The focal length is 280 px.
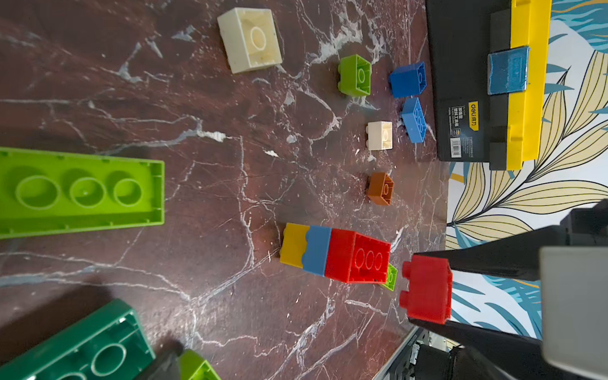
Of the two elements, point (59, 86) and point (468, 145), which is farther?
point (468, 145)

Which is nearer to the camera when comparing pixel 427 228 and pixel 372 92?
pixel 372 92

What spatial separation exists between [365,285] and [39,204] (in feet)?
1.116

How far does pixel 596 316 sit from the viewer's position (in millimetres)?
65

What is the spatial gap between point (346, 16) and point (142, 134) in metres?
0.253

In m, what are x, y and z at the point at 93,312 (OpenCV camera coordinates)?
(-0.100, 0.055, 0.138)

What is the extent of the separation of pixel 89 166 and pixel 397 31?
0.427 meters

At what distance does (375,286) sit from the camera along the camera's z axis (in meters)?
0.396

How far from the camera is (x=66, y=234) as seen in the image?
136mm

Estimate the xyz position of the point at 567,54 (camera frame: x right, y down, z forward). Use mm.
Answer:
(585, -281, 605)

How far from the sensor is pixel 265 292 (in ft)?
0.763

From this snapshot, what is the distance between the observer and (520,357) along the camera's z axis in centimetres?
12.6

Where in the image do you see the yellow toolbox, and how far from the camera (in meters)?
(464, 36), 0.491 meters

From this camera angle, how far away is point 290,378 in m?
0.261

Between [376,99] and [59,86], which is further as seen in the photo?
[376,99]

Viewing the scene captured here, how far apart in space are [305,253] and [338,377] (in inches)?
8.09

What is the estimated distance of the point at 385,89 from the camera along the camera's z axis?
397 mm

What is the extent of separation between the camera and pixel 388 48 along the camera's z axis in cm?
39.7
